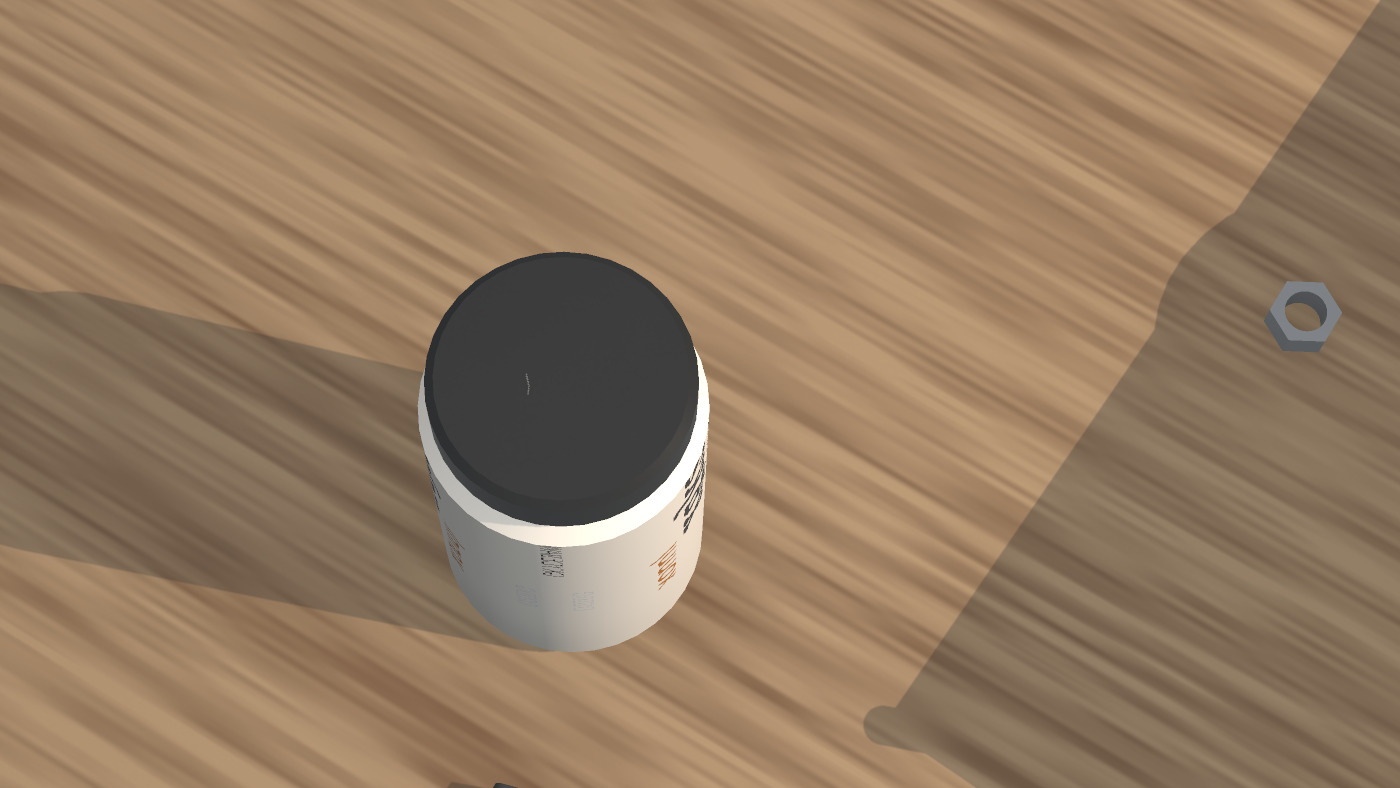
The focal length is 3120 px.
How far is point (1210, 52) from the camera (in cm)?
82.7
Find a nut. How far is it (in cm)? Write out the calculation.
Pixel: (1314, 300)
Edges: (1282, 350), (1322, 283)
Size in pixels = sqrt((1322 - 1282)**2 + (350 - 283)**2) = 78 px
Physical size ~ 2.0 cm
Distance from the camera = focal length * physical size / size in pixels = 3120 * 2.0 / 78 = 80.0 cm
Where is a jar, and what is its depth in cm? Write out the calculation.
Pixel: (566, 449)
Edges: (422, 443), (706, 459)
Size in pixels = sqrt((706 - 422)**2 + (459 - 443)**2) = 284 px
Physical size ~ 6.2 cm
Distance from the camera = focal length * physical size / size in pixels = 3120 * 6.2 / 284 = 68.1 cm
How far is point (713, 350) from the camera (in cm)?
79.8
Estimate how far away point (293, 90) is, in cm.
81.9
